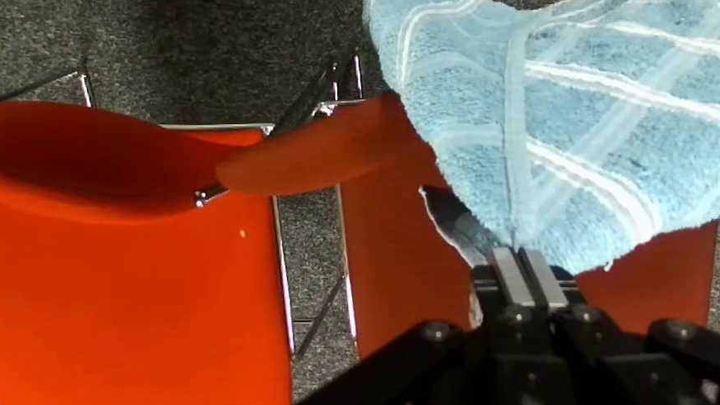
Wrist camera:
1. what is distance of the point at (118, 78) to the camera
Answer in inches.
43.5 in
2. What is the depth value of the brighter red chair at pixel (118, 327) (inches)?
29.2 in
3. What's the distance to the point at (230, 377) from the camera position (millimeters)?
752 mm
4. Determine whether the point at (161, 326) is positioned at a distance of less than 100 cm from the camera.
yes
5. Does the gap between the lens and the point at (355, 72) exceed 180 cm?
no
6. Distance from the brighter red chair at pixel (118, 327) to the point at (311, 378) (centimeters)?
65.4 cm
